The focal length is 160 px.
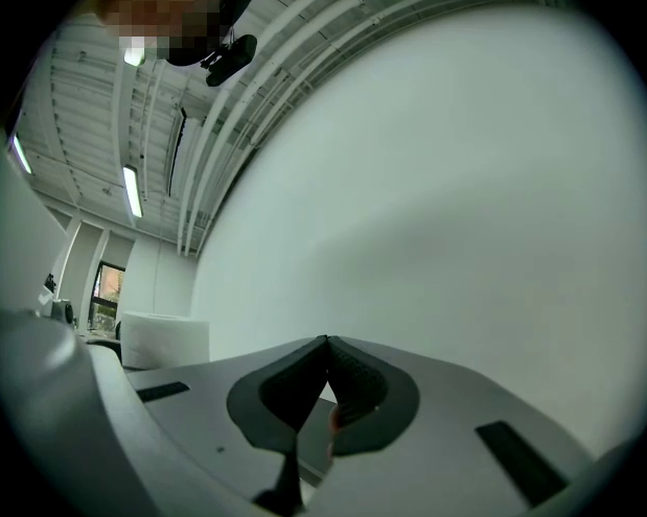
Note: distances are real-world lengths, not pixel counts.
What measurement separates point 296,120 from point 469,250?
3.579 ft

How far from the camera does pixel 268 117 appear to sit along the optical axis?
0.973 meters

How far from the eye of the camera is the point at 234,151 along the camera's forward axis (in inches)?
52.67

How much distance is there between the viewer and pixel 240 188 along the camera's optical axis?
1346mm

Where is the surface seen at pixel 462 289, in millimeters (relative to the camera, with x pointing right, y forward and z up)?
(143, 130, -33)

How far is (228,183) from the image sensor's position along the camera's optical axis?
1556 mm

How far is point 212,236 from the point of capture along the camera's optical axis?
1947mm

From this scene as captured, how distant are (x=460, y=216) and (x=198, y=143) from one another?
78.32 inches

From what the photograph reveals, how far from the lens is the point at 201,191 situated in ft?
5.330

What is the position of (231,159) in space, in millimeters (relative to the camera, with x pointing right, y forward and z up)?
(-1008, 1411, 1082)

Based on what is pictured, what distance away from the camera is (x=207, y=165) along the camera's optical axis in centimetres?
132.0

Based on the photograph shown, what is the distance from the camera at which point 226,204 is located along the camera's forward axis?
1754mm

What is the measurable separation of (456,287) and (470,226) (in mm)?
69

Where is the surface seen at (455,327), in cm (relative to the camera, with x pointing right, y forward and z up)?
(13.5, 12.7, -7.2)

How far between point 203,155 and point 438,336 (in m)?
2.210

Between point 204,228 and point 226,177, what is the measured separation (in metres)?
1.365

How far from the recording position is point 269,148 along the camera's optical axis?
3.301ft
